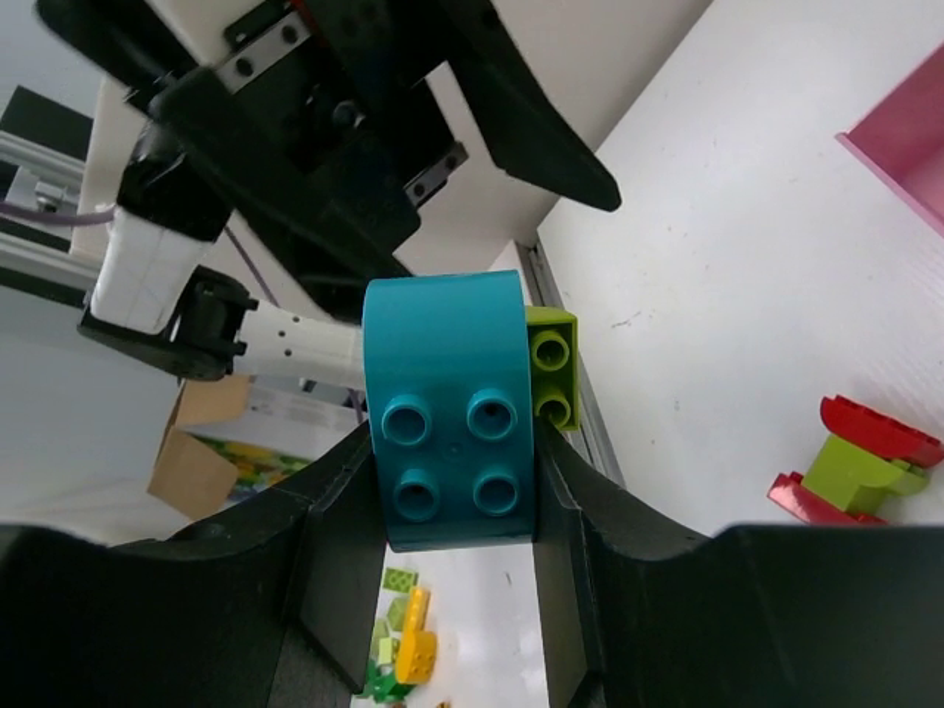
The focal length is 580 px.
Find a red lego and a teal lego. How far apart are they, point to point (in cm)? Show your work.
Red lego: at (850, 421), depth ~ 35.2 cm
Teal lego: at (447, 354), depth ~ 11.0 cm
Gap in the image plane ~ 23.5 cm
Depth gap = 35.2 - 11.0 = 24.2 cm
Straight-line distance = sqrt(gap in the image plane**2 + depth gap**2) = sqrt(23.5**2 + 24.2**2) = 33.7 cm
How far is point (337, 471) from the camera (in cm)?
10.1
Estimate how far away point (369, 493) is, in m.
0.110
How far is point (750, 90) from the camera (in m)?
0.553
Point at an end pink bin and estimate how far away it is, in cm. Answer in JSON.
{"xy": [896, 140], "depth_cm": 37.6}
